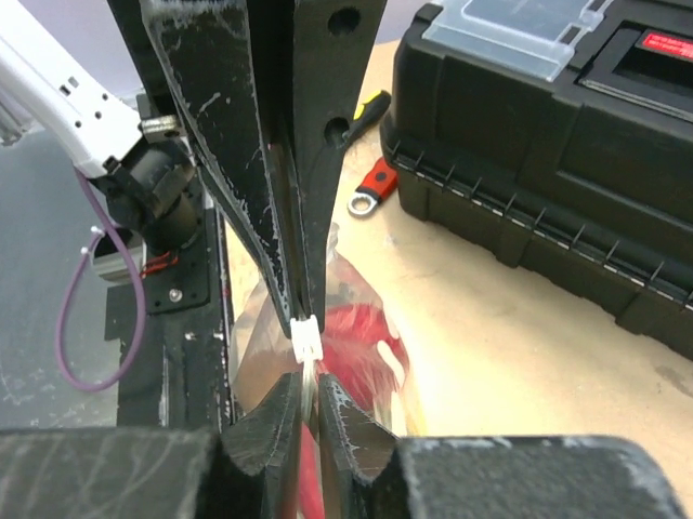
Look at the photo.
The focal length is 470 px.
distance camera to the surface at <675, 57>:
12.7in
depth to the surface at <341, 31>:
4.4in
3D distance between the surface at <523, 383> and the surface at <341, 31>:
15.2in
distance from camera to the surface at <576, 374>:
16.7in
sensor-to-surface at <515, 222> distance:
15.1in
